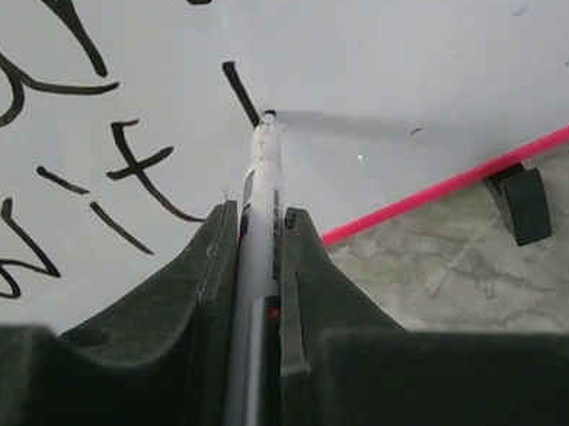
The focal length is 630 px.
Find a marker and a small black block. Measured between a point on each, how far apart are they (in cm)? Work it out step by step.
Marker: pixel (259, 179), depth: about 15.5 cm
Small black block: pixel (521, 201), depth: about 21.2 cm
Difference across the image: about 8.6 cm
Depth difference = 21.2 - 15.5 = 5.7 cm
Distance = sqrt(difference across the image^2 + depth difference^2) = sqrt(8.6^2 + 5.7^2) = 10.3 cm
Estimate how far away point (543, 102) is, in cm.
20.6
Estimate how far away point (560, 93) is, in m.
0.20
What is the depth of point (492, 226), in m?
0.24
